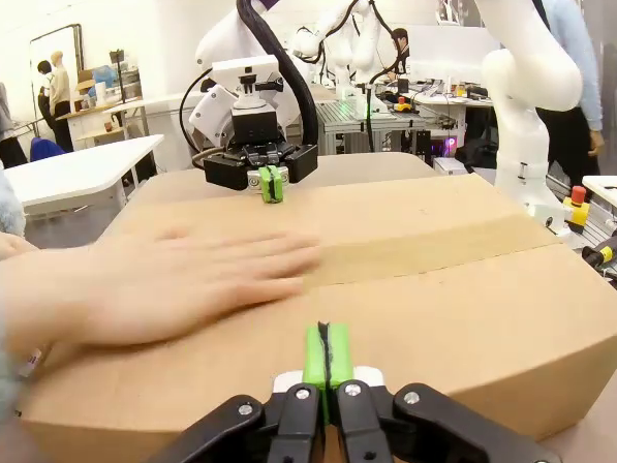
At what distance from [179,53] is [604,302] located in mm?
4148

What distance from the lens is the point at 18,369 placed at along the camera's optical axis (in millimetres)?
140

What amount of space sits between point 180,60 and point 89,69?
64.83 inches

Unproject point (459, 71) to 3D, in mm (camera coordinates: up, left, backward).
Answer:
(967, -913, -1999)

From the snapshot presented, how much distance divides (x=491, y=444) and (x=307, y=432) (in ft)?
0.156

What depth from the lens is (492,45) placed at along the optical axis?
1.842 metres

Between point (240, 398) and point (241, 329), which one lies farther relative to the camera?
point (241, 329)

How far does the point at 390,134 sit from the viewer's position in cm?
230.3

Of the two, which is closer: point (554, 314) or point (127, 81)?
point (554, 314)

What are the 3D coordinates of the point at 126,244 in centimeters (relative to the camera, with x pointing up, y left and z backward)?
(-0.7, 10.6, -20.0)

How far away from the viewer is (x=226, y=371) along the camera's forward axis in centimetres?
16.1

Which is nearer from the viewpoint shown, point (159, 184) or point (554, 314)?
point (554, 314)

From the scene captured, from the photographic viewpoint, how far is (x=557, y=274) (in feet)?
0.680

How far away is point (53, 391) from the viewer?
0.467 feet

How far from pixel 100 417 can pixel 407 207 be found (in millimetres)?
271

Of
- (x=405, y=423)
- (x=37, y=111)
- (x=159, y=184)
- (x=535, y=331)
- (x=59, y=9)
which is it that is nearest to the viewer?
(x=405, y=423)

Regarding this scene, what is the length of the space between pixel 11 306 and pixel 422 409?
0.582 feet

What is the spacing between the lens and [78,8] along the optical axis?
3614 mm

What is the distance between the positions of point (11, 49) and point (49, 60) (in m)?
0.817

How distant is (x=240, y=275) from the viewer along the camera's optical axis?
8.32 inches

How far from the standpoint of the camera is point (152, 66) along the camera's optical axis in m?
3.371

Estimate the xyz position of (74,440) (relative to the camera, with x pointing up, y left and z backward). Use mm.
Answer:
(-98, 109, -131)

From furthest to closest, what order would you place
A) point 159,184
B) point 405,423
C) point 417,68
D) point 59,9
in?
point 59,9, point 417,68, point 159,184, point 405,423
